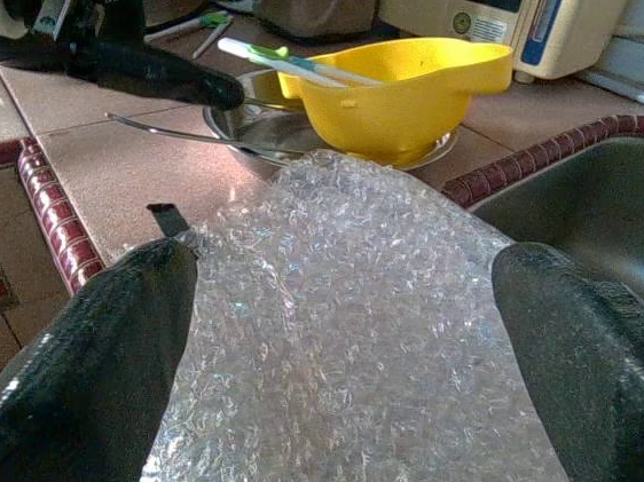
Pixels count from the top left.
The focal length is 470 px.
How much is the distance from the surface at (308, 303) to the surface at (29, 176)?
Approx. 22.4 cm
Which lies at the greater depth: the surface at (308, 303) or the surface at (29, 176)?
The surface at (29, 176)
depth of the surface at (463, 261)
Approx. 18.1 cm
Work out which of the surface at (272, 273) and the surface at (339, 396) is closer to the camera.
The surface at (339, 396)
